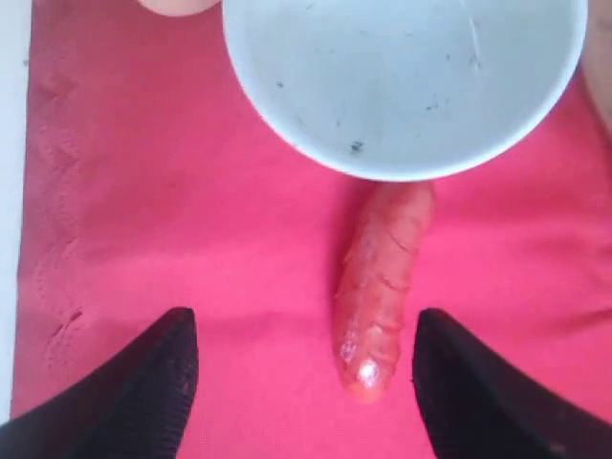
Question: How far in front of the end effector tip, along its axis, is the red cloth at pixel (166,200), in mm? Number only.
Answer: 103

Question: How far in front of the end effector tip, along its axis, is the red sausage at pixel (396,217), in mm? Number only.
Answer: 75

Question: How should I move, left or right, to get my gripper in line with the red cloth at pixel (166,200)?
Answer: left

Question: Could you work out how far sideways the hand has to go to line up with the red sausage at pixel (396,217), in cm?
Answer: 3.6 right

